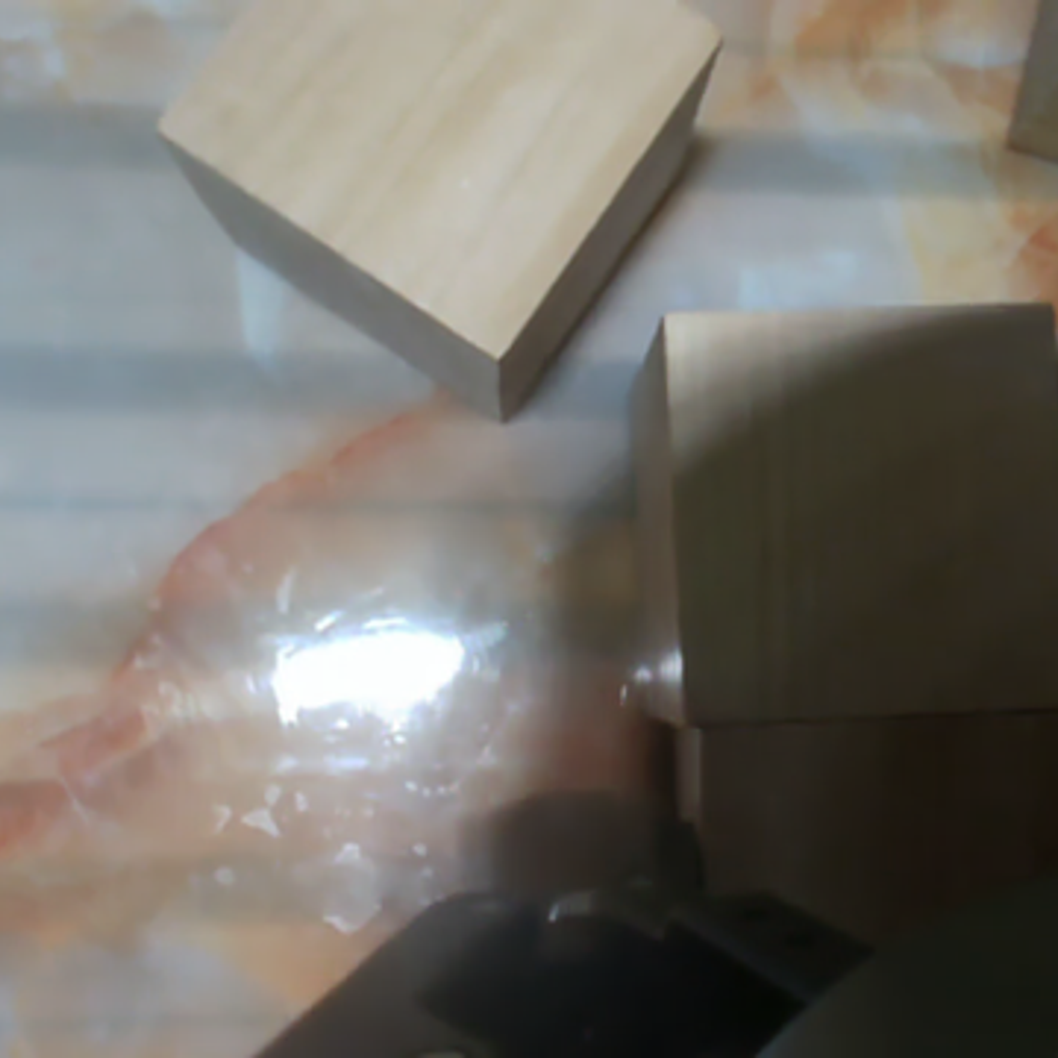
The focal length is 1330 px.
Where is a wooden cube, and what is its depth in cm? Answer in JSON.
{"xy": [847, 430], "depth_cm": 19.4}
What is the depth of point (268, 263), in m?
0.237
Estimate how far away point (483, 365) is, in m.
0.201
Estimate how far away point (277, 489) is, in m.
0.242
